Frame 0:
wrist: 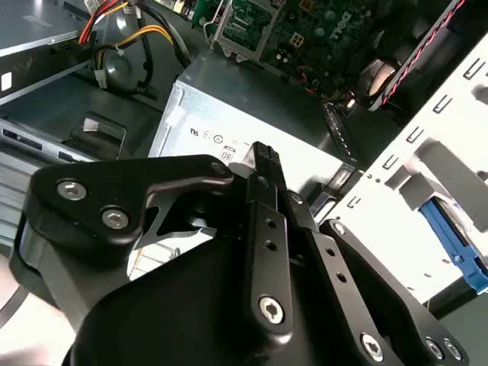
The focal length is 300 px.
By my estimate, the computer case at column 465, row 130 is 35.5 centimeters from the camera.
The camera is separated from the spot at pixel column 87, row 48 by 29.8 centimeters.
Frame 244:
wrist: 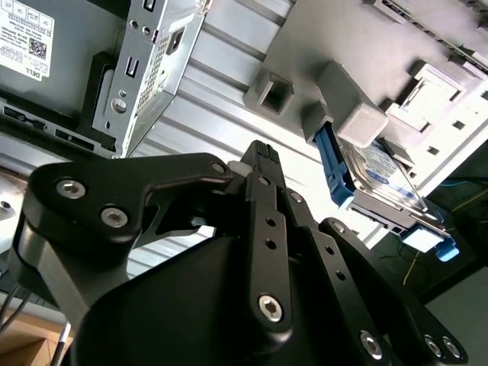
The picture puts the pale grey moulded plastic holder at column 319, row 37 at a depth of 31.0 centimeters.
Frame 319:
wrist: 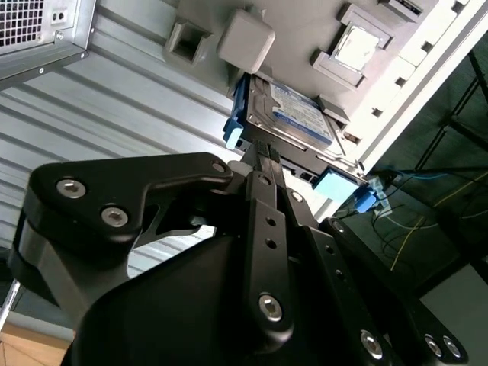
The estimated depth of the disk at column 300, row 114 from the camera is 26.3 centimeters.
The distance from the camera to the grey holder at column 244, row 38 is 18.0 centimeters.
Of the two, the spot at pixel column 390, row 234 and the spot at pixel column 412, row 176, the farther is the spot at pixel column 390, row 234.
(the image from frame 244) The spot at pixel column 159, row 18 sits 15.7 centimeters from the camera.
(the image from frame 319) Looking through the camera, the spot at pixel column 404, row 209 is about 140.1 centimeters away.
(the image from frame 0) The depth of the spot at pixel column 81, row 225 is 6.6 centimeters.
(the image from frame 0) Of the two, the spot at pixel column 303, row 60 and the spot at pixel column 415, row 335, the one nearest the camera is the spot at pixel column 415, row 335.
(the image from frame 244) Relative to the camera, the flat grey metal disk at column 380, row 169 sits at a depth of 28.7 centimeters.
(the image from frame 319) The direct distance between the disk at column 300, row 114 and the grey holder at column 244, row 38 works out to 10.0 centimeters.
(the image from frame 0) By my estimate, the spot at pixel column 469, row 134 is 35.7 centimeters from the camera.
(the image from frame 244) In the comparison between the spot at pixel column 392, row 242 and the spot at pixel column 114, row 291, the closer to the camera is the spot at pixel column 114, row 291.
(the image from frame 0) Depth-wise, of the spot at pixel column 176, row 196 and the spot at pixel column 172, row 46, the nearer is the spot at pixel column 176, row 196.
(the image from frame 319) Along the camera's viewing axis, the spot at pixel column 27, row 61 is 24.3 centimeters out.
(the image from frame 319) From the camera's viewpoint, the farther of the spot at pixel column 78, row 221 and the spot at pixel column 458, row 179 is the spot at pixel column 458, row 179.
